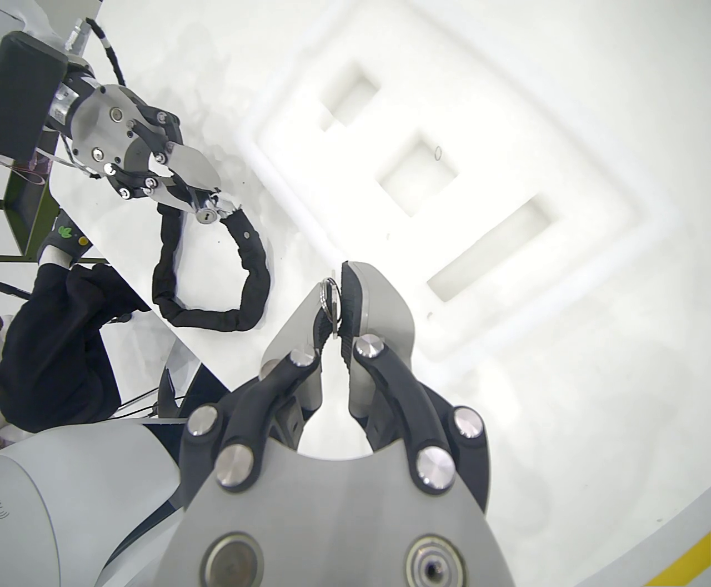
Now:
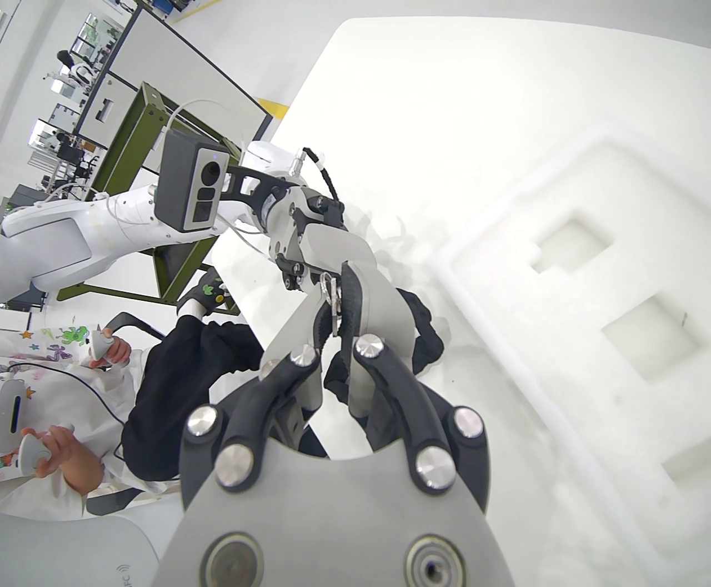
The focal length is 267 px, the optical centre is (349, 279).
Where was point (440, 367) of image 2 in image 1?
[270, 247]
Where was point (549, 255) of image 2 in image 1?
[333, 111]
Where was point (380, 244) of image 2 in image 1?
[204, 134]
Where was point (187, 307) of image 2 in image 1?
[46, 255]
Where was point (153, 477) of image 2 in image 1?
[42, 425]
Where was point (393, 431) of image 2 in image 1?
on the gripper
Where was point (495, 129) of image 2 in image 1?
out of view
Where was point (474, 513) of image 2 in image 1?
on the gripper
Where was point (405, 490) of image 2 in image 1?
on the gripper
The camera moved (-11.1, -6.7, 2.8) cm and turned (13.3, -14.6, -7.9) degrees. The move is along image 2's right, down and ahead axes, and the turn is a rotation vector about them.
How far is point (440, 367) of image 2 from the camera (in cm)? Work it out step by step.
In image 1: (270, 247)
Lens distortion: small
Corrected for the turn = (270, 247) rotated by (-13.3, 14.6, 7.9) degrees = (341, 304)
Parallax in x = 341 - 440 = -99 px
Pixels from centre = 341 - 349 = -8 px
Depth = (focal length × move right - pixels from centre × move ahead) / parallax = (267 × (-11.1) - (-8) × 2.8) / (-99) = (-2963.7 - (-22.4)) / (-99) = -2941.3 / (-99) = 29.7 cm
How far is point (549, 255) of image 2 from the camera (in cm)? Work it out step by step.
In image 1: (333, 111)
Lens distortion: too large to triangulate
Depth by eye ≈ 23.1 cm
